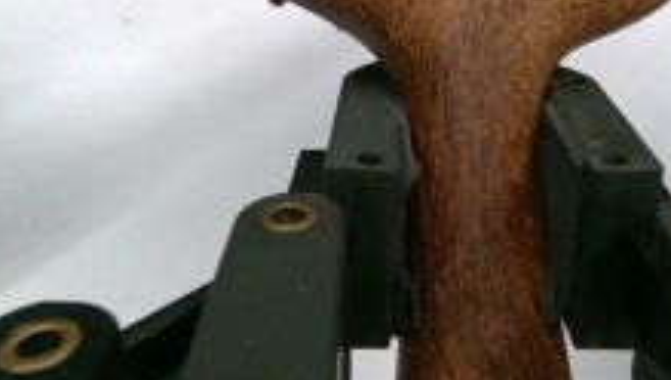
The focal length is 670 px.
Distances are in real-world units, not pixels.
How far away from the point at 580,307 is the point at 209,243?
18.7cm

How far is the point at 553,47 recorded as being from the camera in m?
0.078

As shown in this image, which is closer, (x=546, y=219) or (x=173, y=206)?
(x=546, y=219)

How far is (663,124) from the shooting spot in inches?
12.38

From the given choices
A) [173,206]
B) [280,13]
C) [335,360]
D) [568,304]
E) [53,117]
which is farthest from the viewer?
[280,13]

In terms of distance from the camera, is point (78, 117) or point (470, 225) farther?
point (78, 117)

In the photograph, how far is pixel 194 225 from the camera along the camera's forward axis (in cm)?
25.3

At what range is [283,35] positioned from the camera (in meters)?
0.337

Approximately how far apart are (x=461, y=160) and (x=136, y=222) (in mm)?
196

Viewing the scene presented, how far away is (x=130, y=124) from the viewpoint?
0.939 ft

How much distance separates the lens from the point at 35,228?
0.813 ft

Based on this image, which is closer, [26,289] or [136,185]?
[26,289]

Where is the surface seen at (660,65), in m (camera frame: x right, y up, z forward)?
(0.182, 0.069, 0.349)

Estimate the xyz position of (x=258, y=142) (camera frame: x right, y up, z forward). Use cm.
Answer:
(-3.1, 2.0, 28.4)

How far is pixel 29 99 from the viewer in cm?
29.1

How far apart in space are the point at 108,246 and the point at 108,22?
0.136 metres

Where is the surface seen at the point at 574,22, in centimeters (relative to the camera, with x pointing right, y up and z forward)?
(3.0, 2.1, 7.9)

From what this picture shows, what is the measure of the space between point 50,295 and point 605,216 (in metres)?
0.201

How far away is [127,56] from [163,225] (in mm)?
103

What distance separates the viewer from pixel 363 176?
74 mm

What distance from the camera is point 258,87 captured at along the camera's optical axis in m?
0.309

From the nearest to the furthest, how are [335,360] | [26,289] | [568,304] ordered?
1. [335,360]
2. [568,304]
3. [26,289]
